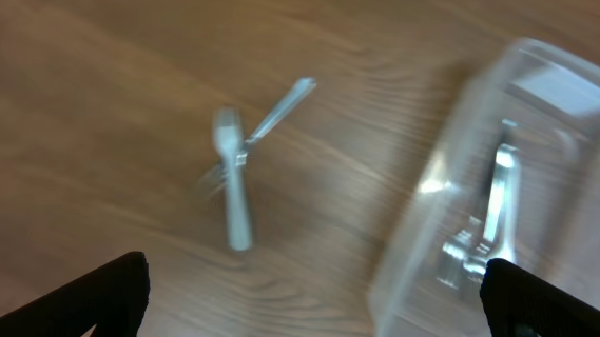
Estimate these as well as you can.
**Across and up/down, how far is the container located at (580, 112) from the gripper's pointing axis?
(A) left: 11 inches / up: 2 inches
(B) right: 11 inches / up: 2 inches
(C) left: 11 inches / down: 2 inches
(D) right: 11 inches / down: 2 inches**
D

